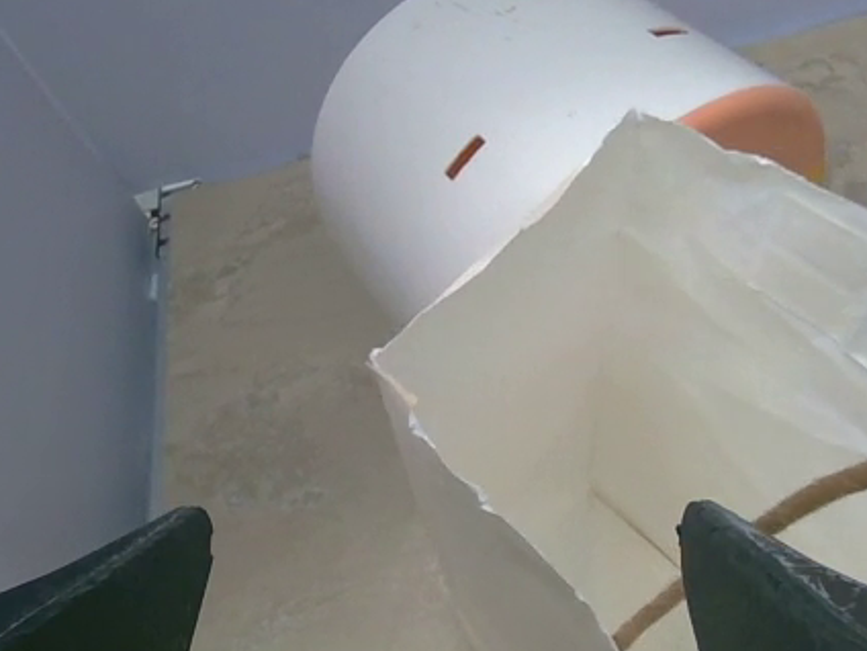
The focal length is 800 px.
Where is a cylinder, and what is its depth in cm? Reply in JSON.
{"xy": [491, 82], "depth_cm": 35.5}
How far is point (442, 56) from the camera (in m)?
0.369
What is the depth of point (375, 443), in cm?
56.3
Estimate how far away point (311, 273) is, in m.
0.649
